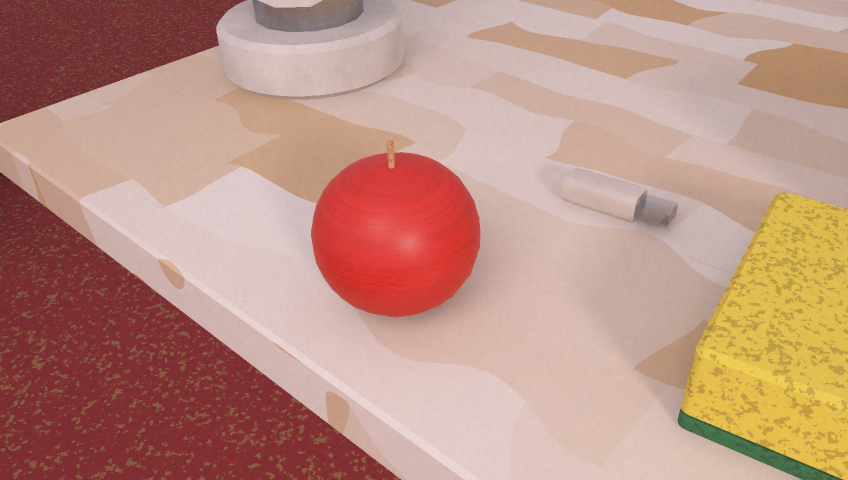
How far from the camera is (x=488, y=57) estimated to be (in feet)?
1.629

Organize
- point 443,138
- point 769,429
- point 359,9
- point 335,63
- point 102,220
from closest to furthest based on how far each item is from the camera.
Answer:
point 769,429 < point 102,220 < point 443,138 < point 335,63 < point 359,9

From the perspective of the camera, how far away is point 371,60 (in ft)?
1.479

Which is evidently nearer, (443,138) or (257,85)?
(443,138)

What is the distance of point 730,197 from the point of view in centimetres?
34.7

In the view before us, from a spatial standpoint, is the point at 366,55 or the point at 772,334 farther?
the point at 366,55

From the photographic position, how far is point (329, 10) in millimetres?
446

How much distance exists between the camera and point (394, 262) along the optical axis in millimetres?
250

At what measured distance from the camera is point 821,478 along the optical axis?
0.705 feet

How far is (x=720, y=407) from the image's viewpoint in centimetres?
22.3

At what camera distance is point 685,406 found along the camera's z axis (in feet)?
0.759

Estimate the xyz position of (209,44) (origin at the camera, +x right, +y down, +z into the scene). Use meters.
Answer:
(-0.793, -0.722, 2.696)

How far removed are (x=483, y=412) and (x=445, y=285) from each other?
46 mm

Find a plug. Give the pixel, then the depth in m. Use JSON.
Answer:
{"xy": [616, 198], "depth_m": 0.328}

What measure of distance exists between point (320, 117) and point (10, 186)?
1795 millimetres

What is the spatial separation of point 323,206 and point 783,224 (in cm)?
16.8

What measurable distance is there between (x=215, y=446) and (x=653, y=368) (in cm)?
107.4

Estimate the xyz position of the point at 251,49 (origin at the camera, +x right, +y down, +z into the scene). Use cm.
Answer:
(-10.3, -11.4, 43.7)
